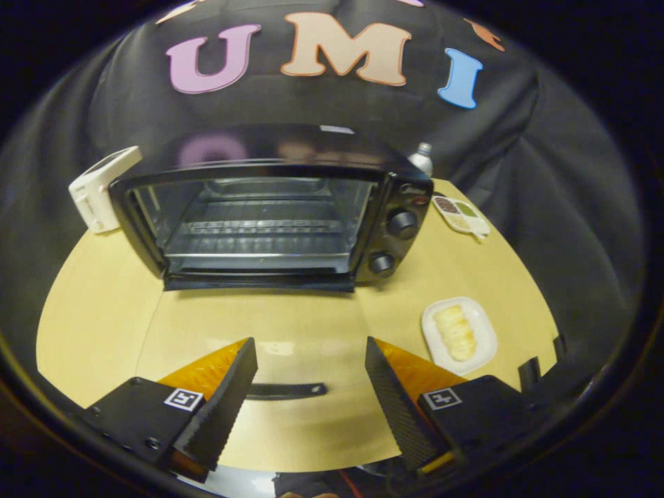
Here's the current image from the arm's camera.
Where along the depth axis is pixel column 250, row 163, counting from the camera? No need to be exact. 171 mm
Pixel column 468, row 177 to pixel column 314, row 127, how far? No need to be exact. 742 mm
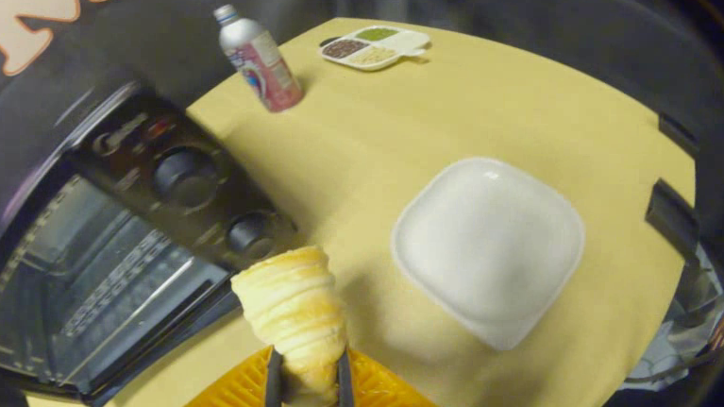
Where along the depth axis is pixel column 390, row 121, counting from the camera? No need to be exact. 328 mm
Pixel column 359, row 261 to pixel column 514, row 344, how far? No need to be exact. 141 mm
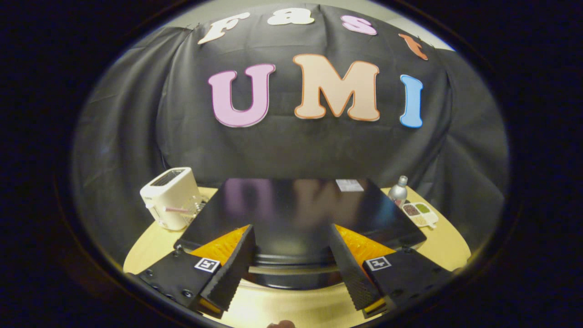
Where along the depth axis is pixel column 328, row 64, counting from the camera? No need to be exact. 411 mm
Pixel column 328, row 64 to pixel column 213, row 88, how far? No need to be exact. 465 mm
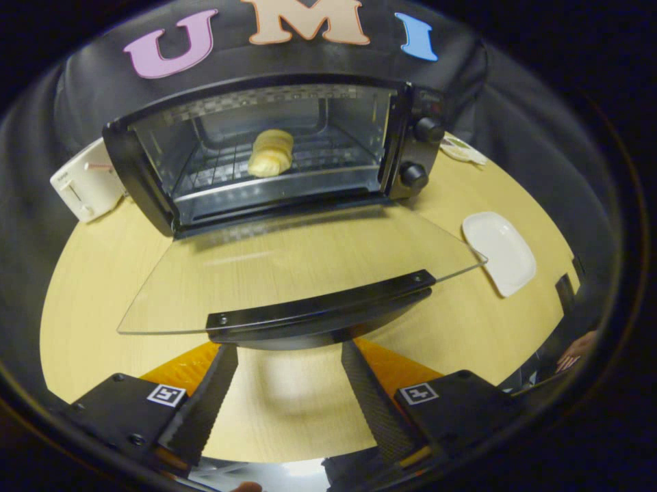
Where along the depth axis is pixel column 285, row 145, counting from the camera? No need to be exact. 209 mm
Pixel column 139, row 309 to pixel column 430, row 196, how far? No need to be exact. 443 mm
